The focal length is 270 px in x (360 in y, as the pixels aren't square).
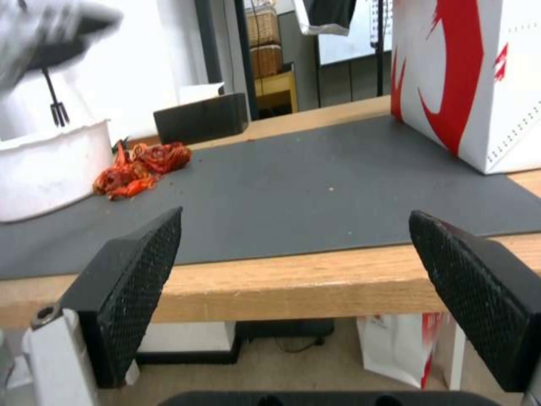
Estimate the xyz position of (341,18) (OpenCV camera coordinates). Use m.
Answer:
(0.299, -0.601, 1.154)

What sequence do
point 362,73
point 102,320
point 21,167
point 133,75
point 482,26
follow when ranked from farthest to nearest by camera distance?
point 362,73 > point 133,75 > point 21,167 > point 482,26 > point 102,320

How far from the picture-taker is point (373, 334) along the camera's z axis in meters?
0.992

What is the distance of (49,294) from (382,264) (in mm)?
281

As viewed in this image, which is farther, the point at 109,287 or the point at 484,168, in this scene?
the point at 484,168

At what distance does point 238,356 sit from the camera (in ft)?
3.978

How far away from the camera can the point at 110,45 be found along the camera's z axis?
81.4 cm

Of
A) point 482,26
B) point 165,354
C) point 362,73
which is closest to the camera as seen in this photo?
point 482,26

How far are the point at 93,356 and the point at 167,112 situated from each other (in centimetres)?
67.6

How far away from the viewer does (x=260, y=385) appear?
3.541 feet

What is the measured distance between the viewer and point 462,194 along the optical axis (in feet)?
0.776

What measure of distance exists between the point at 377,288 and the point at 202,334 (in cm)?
113.5

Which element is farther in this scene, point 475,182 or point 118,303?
point 475,182

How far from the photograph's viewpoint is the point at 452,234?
9.4 centimetres

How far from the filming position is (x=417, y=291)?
17.2 centimetres

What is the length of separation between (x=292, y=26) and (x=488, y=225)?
8.683ft

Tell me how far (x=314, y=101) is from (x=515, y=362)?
9.058ft

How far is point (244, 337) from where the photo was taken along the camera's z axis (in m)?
1.266

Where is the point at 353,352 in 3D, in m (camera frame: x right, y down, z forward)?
(0.336, 0.448, 1.116)

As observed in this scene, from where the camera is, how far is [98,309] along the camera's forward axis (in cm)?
6.7

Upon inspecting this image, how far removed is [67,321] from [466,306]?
0.113 metres

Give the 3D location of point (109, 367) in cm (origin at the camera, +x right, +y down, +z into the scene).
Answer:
(-4.2, 3.1, 7.0)

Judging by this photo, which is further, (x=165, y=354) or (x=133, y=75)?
(x=165, y=354)
